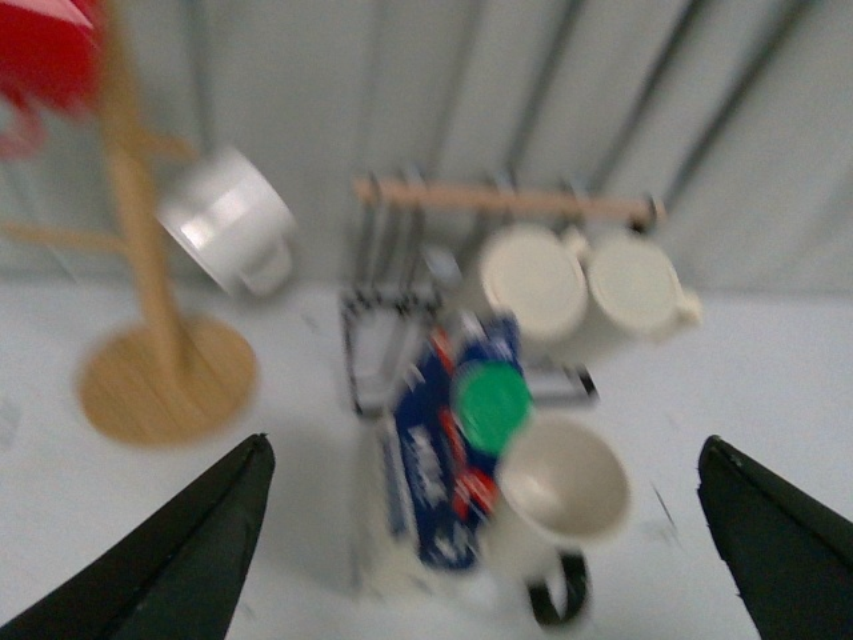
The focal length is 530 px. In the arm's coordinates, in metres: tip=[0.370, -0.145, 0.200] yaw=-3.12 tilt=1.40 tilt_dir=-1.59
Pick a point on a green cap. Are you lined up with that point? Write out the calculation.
Green cap: pixel (493, 396)
Where the gripper would land if it went straight down: below the picture
Offset right in the picture ≈ 0.036 m
Offset up in the picture ≈ 0.082 m
Picture right, in the arm's axes = (cos(yaw), sin(yaw)) = (cos(-3.12), sin(-3.12)) = (-1.000, -0.022)
Picture up, in the arm's axes = (-sin(yaw), cos(yaw)) = (0.022, -1.000)
Move = offset right * picture right + offset up * picture up = 0.036 * (-1.000, -0.022) + 0.082 * (0.022, -1.000) = (-0.034, -0.083) m
Goal = tip + move = (0.370, -0.145) + (-0.034, -0.083) = (0.336, -0.228) m
Length of the move = sqrt((-0.034)^2 + (-0.083)^2) = 0.090 m
Lined up (within 0.02 m)? 0.090 >= 0.02, so no
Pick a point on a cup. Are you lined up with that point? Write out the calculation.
Cup: pixel (223, 212)
Where the gripper would land if it went straight down: below the picture
Offset right in the picture ≈ -0.112 m
Offset up in the picture ≈ 0.230 m
Picture right, in the arm's axes = (cos(yaw), sin(yaw)) = (cos(-3.12), sin(-3.12)) = (-1.000, -0.022)
Picture up, in the arm's axes = (-sin(yaw), cos(yaw)) = (0.022, -1.000)
Move = offset right * picture right + offset up * picture up = -0.112 * (-1.000, -0.022) + 0.230 * (0.022, -1.000) = (0.117, -0.228) m
Goal = tip + move = (0.370, -0.145) + (0.117, -0.228) = (0.487, -0.373) m
Length of the move = sqrt(0.117^2 + (-0.228)^2) = 0.256 m
Lined up (within 0.02 m)? 0.256 >= 0.02, so no
